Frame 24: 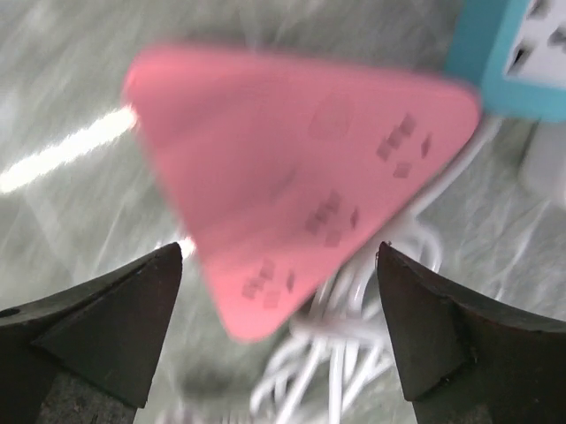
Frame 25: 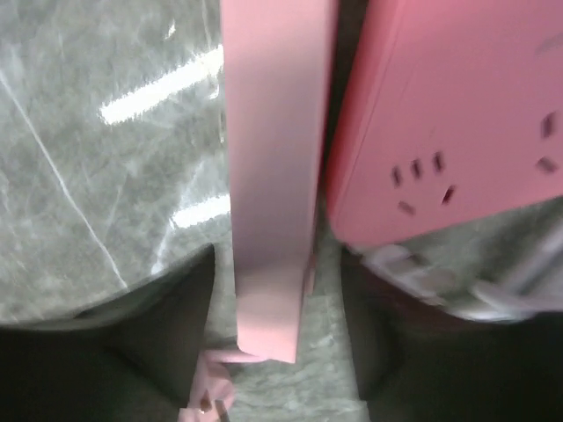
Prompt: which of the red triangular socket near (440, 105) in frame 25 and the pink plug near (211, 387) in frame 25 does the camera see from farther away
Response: The pink plug.

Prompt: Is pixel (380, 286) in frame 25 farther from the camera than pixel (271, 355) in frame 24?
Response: No.

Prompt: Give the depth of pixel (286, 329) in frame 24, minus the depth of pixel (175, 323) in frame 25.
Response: 11.4 centimeters.

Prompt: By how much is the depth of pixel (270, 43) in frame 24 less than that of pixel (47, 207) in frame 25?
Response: 3.3 centimeters.

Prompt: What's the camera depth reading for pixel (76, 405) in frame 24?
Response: 7.9 centimeters.

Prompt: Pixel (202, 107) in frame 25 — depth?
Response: 14.0 centimeters.

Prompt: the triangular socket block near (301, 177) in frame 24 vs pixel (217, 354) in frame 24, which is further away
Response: Pixel (217, 354) in frame 24.

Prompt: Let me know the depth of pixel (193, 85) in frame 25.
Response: 13.5 centimeters.

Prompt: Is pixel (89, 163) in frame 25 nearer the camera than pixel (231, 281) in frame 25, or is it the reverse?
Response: Pixel (89, 163) in frame 25.

